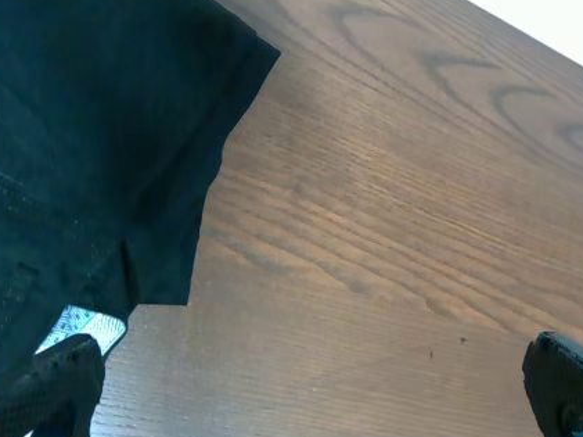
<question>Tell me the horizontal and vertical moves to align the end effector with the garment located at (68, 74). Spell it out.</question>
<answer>Left by fourteen centimetres, up by two centimetres</answer>
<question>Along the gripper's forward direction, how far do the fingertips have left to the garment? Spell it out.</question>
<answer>Nineteen centimetres</answer>
